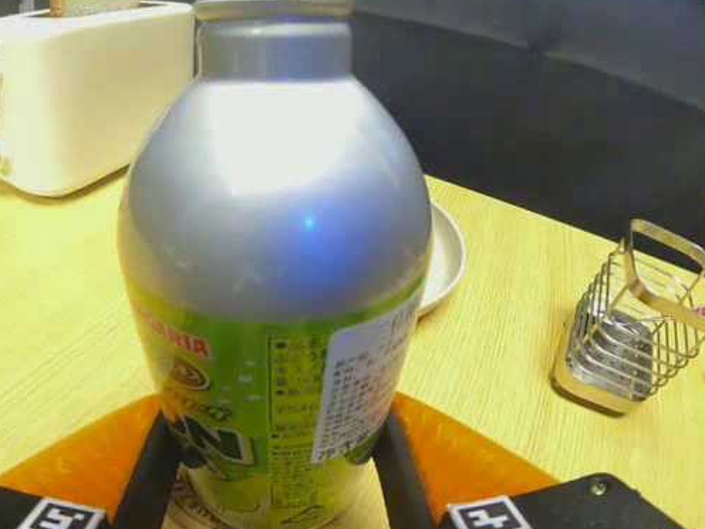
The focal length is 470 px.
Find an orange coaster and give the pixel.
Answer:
(74, 467)

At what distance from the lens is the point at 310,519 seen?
13.5 cm

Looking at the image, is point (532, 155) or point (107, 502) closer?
point (107, 502)

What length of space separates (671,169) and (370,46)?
416 mm

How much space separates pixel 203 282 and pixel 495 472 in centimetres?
8.7

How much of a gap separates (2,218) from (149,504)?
329 millimetres

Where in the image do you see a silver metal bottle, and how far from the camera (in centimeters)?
[275,226], 6.7 centimeters

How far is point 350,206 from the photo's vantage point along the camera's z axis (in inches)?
2.81

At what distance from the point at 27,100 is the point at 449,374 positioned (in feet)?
1.226

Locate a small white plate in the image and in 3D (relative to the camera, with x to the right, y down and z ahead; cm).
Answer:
(445, 258), at (6.7, -0.4, 32.8)

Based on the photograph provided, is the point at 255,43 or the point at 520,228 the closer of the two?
the point at 255,43

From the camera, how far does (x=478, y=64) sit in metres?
0.486

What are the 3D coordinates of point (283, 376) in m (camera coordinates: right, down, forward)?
(-0.012, 0.023, 0.082)

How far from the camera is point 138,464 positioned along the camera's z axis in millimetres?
96

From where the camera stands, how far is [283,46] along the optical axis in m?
0.067

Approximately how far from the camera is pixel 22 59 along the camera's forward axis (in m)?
0.249

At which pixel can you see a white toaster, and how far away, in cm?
(74, 93), 30.6 cm

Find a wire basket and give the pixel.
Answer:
[634, 319]

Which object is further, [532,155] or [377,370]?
[532,155]

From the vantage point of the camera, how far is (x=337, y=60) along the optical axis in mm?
74

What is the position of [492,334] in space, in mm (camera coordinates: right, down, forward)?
(93, 54, 294)

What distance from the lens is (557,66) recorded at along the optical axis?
450 mm
